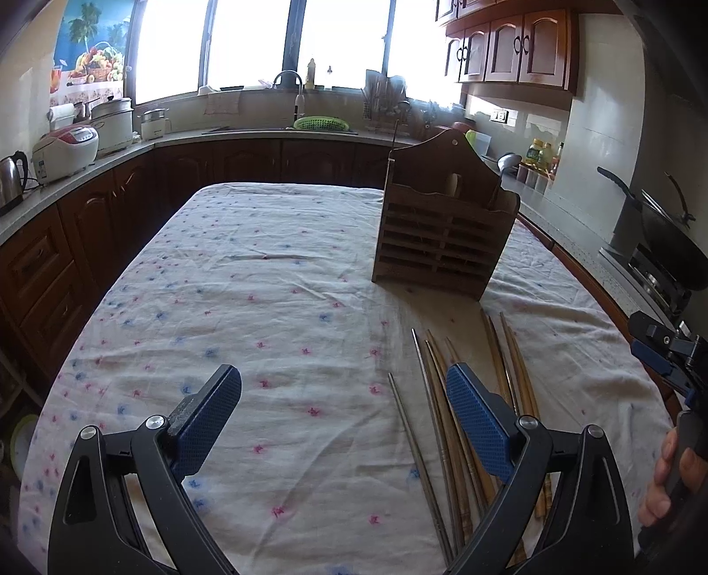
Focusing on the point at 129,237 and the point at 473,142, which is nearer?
the point at 129,237

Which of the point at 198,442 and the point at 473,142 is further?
the point at 473,142

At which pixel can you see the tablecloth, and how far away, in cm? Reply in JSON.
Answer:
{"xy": [265, 309], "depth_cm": 25.7}

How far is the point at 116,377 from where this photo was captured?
16.5 centimetres

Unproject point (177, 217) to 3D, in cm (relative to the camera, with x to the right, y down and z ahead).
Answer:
(-29.1, -13.0, 41.2)

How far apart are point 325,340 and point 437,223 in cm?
16.0

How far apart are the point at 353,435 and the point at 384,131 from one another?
1.693 meters

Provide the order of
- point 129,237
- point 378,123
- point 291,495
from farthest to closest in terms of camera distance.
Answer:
point 378,123
point 129,237
point 291,495

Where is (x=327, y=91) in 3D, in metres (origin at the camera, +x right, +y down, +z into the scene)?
(-0.084, -1.266, 1.407)

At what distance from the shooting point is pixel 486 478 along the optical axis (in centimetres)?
14.0

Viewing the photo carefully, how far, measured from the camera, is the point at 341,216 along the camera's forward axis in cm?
45.3

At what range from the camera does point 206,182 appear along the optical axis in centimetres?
120.4

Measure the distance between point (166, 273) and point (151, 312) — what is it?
0.070 meters

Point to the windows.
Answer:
(247, 44)

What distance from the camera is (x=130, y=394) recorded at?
158 mm

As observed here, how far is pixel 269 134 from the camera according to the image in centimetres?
109.6

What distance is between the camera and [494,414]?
2.86 inches

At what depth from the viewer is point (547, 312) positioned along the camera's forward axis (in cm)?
30.0
